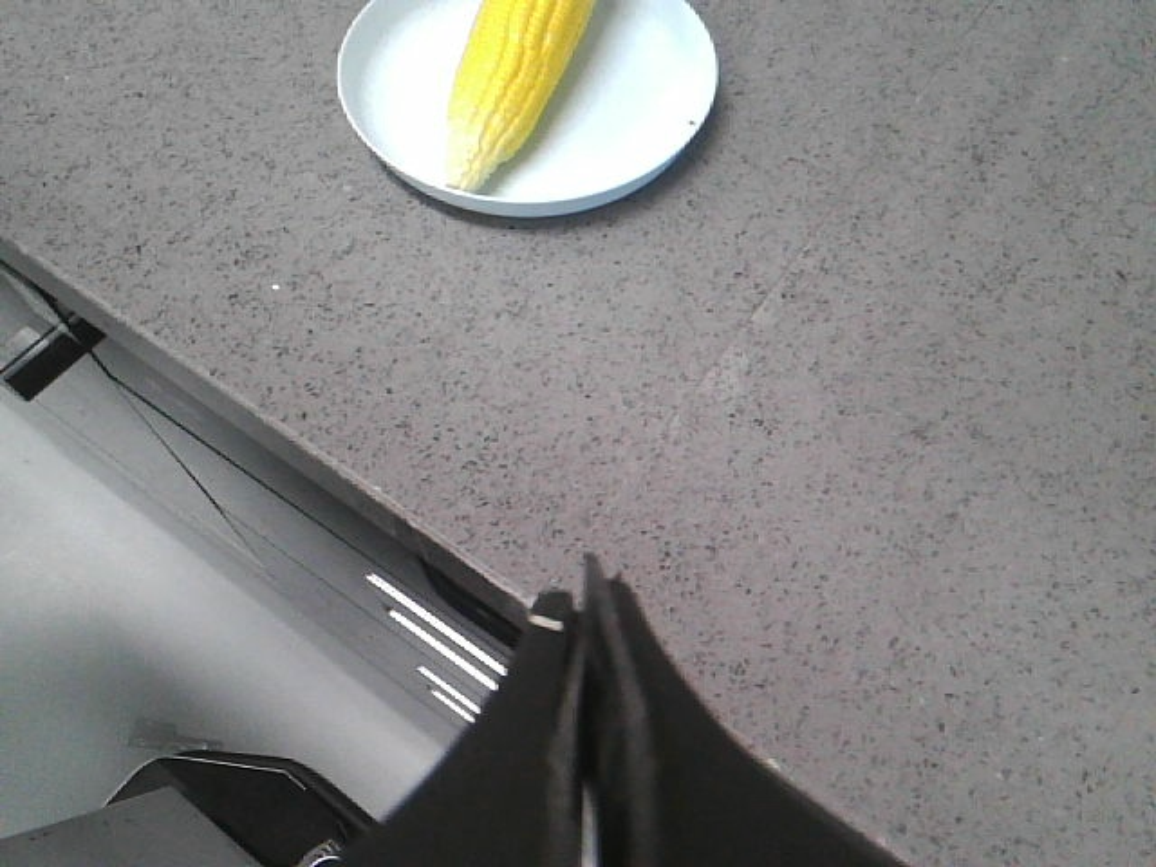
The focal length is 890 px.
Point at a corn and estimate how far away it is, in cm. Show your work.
Location: (506, 71)
Edge pixels: (457, 68), (548, 103)
Span in the image = √((548 − 457)² + (103 − 68)²) = 97 px
True span ≈ 4.4 cm
Distance = focal length × true span ÷ span in the image = 890 × 4.4 ÷ 97 = 40.4 cm
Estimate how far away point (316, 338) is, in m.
0.378
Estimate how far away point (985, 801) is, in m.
0.292
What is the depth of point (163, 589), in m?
1.139
